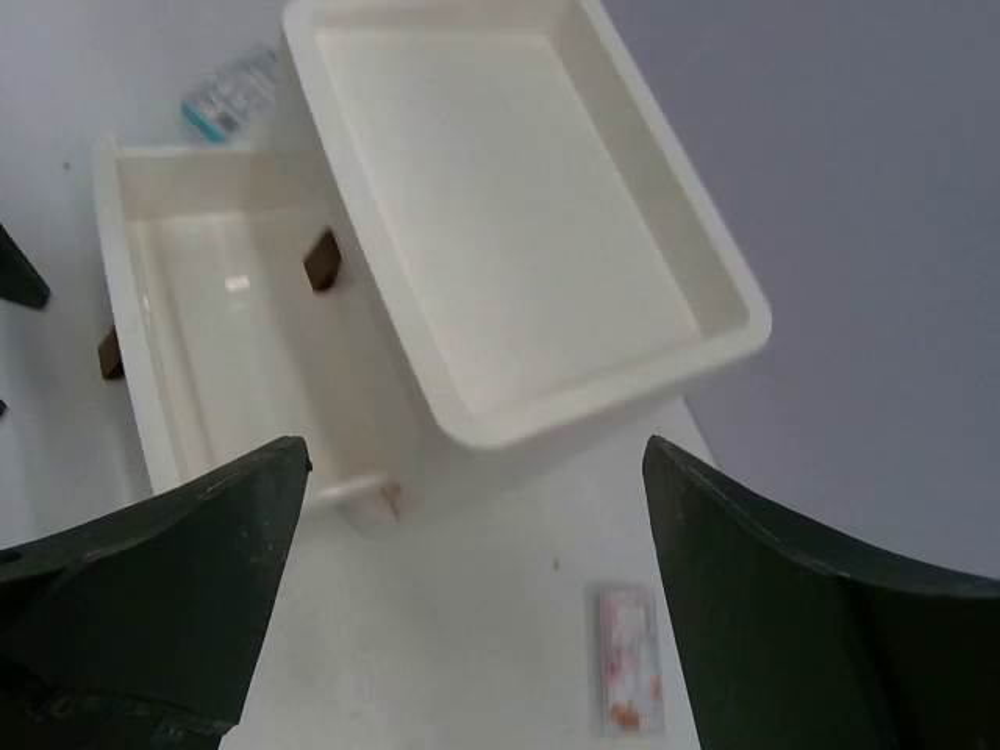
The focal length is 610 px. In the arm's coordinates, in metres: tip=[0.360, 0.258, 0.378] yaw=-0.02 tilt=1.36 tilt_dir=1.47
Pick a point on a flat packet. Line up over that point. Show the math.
Flat packet: at (628, 680)
Where the gripper would land: (307, 603)
Error right in the image ~ 0.261 m
Error up in the image ~ -0.048 m
Image right, in the arm's axes = (cos(yaw), sin(yaw)) = (cos(-0.02), sin(-0.02)) = (1.000, -0.020)
Image up, in the arm's axes = (-sin(yaw), cos(yaw)) = (0.020, 1.000)
Move = error right * image right + error up * image up = 0.261 * (1.000, -0.020) + (-0.048) * (0.020, 1.000) = (0.260, -0.053) m
Target = tip + move = (0.360, 0.258) + (0.260, -0.053) = (0.620, 0.205) m
Distance to move = sqrt(0.260**2 + (-0.053)**2) = 0.265 m
Lined up before moving (within 0.02 m)? 0.265 >= 0.02, so no
